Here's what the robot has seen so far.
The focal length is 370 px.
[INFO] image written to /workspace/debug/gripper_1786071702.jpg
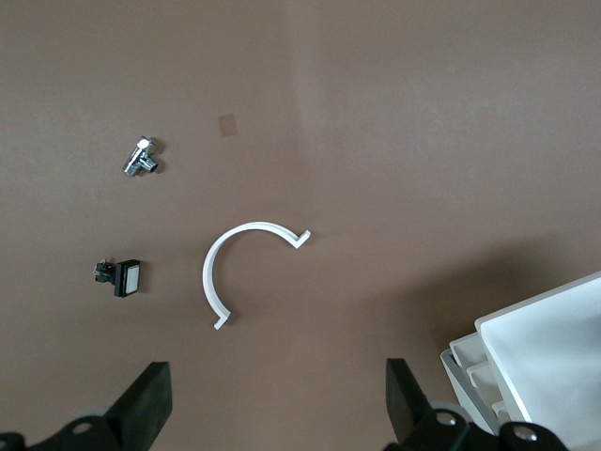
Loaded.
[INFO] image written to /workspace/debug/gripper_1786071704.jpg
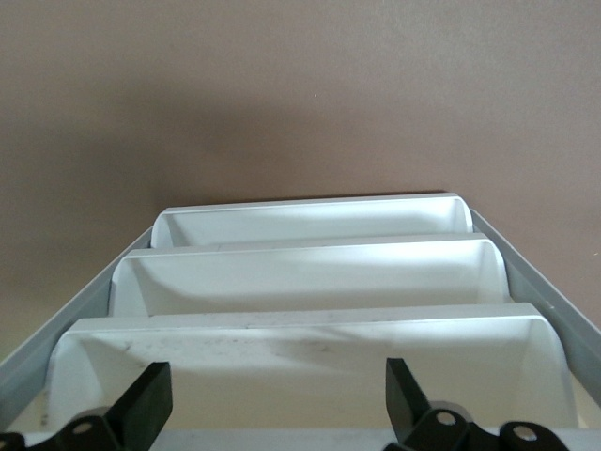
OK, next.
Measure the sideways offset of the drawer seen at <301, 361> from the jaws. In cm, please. 0.9 cm to the right.
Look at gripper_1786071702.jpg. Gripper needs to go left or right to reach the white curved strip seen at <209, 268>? Left.
